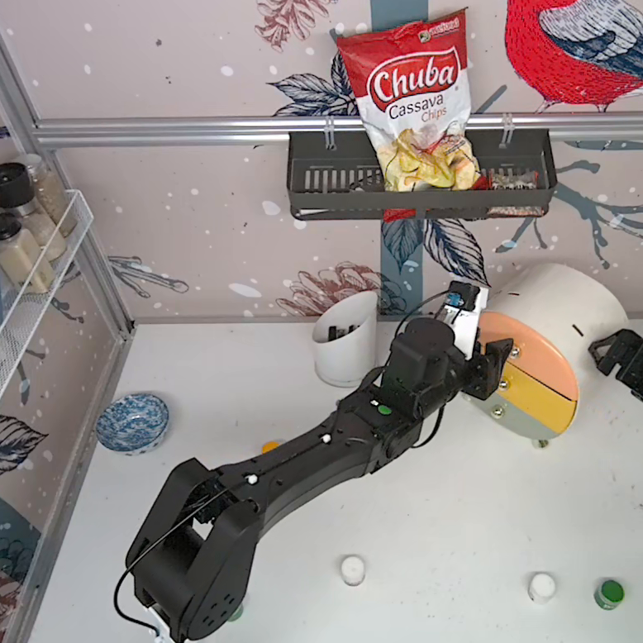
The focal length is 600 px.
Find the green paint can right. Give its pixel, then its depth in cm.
(610, 595), 83.9 cm
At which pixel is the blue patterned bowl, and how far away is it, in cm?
(133, 423), 104.8 cm
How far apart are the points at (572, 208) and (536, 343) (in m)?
0.39
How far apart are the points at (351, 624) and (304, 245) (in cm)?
67.4
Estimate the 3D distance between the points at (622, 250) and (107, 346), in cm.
105.6
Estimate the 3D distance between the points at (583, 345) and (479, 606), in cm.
40.4
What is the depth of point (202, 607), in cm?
47.9
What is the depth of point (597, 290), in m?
0.94
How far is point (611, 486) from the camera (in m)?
0.99
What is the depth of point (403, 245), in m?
1.17
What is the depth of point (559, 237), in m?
1.16
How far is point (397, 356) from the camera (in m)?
0.65
